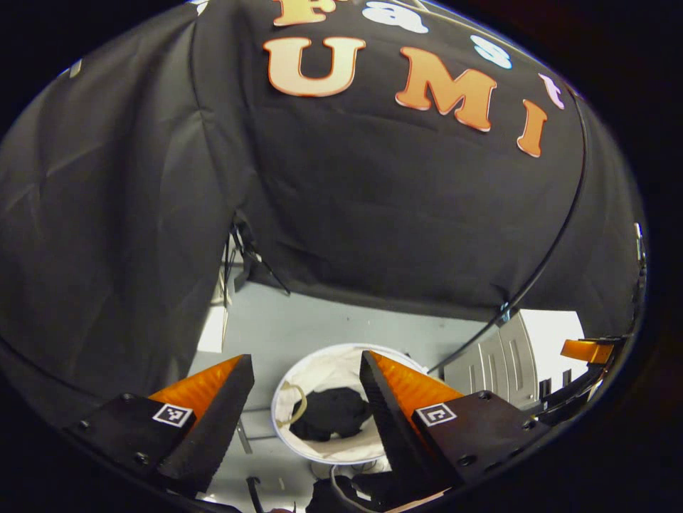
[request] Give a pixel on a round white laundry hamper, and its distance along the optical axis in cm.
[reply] (307,371), 55.6 cm
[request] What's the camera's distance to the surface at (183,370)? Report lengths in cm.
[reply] 65.2 cm
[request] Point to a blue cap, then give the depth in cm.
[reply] Not in the image
